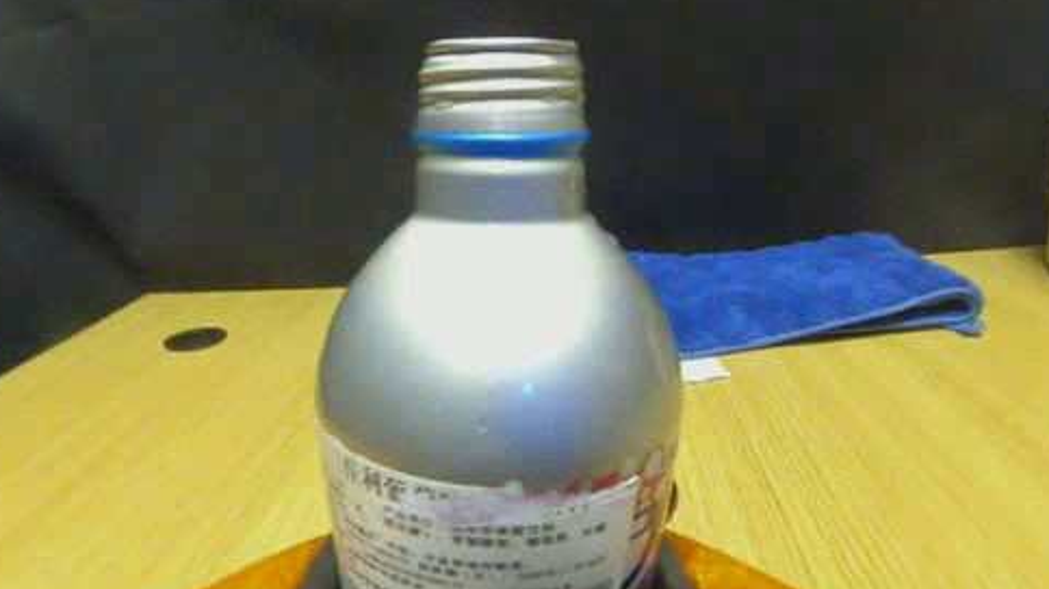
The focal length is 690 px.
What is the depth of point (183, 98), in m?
0.454
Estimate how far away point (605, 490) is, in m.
0.084
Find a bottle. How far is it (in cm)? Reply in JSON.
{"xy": [501, 360], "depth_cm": 8.2}
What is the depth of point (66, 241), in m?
0.500
